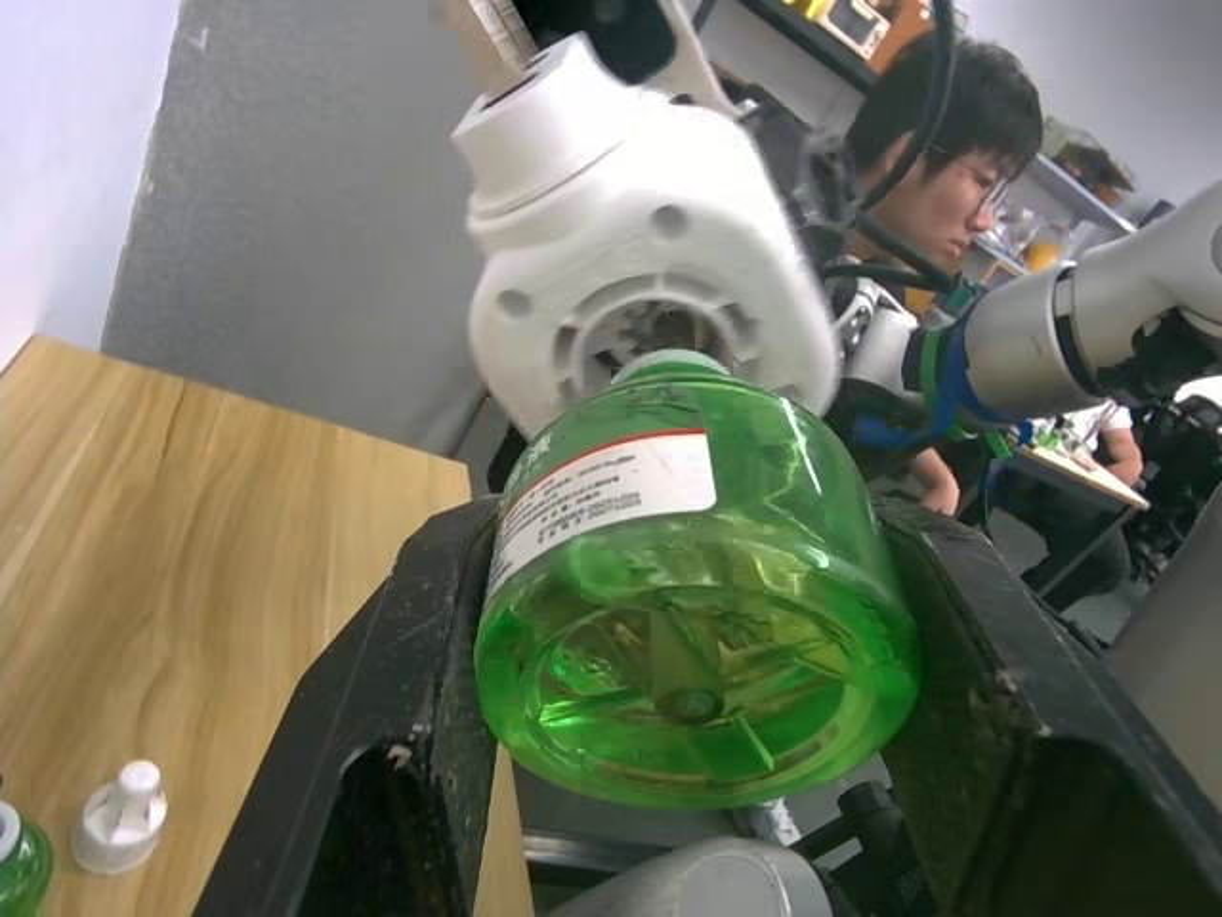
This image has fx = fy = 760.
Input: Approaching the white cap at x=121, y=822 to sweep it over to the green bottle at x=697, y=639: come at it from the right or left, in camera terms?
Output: left
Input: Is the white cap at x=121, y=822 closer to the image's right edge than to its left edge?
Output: no
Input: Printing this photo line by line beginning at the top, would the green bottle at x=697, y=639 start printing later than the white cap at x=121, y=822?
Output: no
